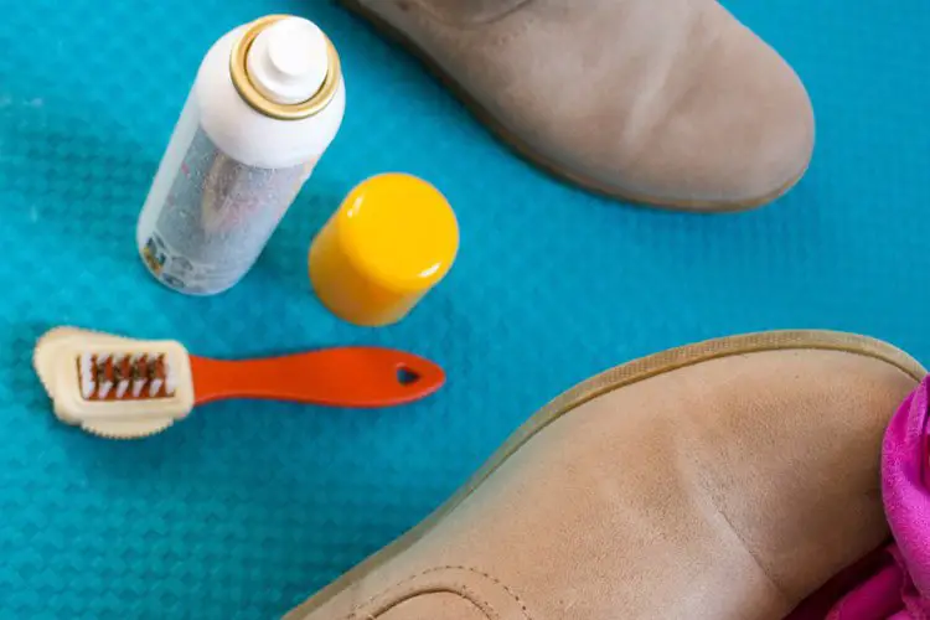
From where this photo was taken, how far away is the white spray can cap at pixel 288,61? 0.523 m
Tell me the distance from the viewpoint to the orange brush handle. 0.651 m
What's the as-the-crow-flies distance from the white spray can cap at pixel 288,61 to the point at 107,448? 0.187 m
